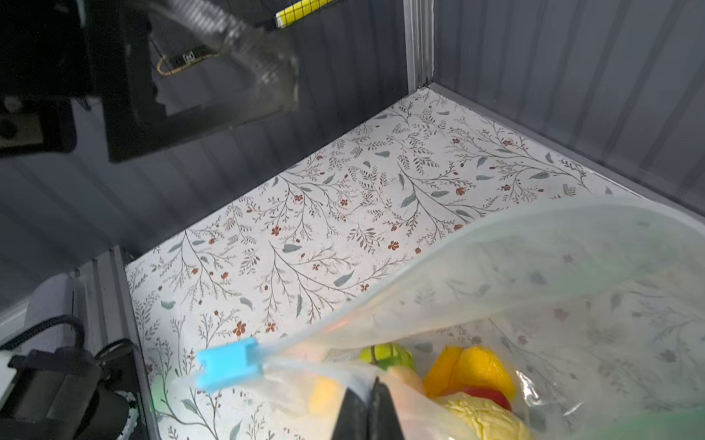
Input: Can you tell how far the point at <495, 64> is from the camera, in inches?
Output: I'd say 24.5 inches.
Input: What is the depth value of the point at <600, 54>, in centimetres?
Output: The point at <600, 54> sits about 46.1 centimetres away.
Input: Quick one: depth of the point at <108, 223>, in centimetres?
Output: Roughly 59.6 centimetres from the viewpoint.
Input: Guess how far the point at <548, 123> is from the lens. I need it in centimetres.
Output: I'd estimate 58.9 centimetres.
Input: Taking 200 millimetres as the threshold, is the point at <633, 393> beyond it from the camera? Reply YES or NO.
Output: YES
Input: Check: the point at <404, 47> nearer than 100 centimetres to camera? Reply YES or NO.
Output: YES
